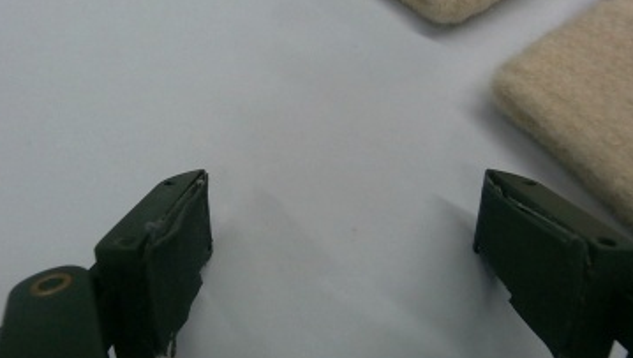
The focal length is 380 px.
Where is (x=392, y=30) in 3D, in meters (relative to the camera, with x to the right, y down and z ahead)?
(0.029, -0.057, 0.147)

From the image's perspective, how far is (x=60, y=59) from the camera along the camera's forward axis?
0.461ft

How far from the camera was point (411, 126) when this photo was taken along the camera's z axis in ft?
0.413

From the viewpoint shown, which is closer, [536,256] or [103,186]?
[536,256]

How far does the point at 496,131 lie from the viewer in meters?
0.125

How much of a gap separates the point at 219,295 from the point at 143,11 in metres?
0.121

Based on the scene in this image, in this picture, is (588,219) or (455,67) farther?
(455,67)

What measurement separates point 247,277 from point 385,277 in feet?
0.120

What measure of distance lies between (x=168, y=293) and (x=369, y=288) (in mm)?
53

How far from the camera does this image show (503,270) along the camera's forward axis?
0.267 ft

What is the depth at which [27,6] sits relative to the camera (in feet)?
0.509

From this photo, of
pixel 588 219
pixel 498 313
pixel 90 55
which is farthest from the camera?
pixel 90 55

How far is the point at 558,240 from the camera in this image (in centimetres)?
6.5

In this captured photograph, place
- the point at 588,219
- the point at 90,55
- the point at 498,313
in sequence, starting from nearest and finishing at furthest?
the point at 588,219
the point at 498,313
the point at 90,55

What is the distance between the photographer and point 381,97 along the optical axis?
0.131 meters

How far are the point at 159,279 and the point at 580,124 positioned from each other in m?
0.111

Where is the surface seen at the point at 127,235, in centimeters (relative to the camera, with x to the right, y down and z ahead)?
(-3.1, 0.9, 6.3)

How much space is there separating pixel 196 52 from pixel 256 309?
9.6cm

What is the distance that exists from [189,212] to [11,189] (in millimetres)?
76

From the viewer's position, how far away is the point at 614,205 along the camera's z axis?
0.337 ft

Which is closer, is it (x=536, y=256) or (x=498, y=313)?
(x=536, y=256)

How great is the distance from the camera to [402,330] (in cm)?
9.6

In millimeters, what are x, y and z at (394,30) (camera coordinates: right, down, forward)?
(30, -57, 147)
